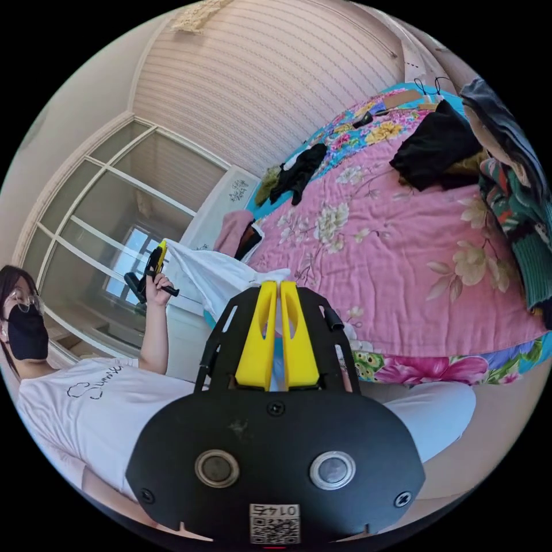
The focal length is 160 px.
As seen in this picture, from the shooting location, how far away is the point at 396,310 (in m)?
0.23

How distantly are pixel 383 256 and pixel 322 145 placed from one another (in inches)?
34.85

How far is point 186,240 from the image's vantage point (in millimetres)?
1259

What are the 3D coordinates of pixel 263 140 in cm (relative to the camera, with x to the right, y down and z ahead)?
(-10.5, -144.2, 127.1)

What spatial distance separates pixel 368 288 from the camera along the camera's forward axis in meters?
0.30

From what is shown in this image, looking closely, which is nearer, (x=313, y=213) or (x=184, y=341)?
(x=313, y=213)

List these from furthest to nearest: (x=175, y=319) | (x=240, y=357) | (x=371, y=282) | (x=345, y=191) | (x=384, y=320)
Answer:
(x=175, y=319)
(x=345, y=191)
(x=371, y=282)
(x=384, y=320)
(x=240, y=357)

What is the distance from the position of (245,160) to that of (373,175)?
1.68 meters

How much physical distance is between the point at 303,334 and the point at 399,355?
0.26m

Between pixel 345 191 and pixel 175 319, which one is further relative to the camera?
pixel 175 319

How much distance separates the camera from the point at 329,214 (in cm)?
50.0

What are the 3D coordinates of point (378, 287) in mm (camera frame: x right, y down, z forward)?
(208, 11, 280)

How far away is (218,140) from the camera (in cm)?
130.6

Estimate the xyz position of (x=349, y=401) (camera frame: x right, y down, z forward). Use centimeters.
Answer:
(2.6, 4.2, 4.4)

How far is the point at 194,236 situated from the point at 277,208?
0.82m

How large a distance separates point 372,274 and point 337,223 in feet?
0.74

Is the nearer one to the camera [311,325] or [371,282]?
[311,325]

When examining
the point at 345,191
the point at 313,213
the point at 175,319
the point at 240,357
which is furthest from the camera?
the point at 175,319

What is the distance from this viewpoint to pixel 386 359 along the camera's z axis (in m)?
0.23

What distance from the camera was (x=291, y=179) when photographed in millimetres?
850

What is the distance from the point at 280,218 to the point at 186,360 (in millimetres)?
1372

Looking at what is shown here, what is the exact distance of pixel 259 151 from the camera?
1.40m

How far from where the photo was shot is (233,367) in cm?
6.2
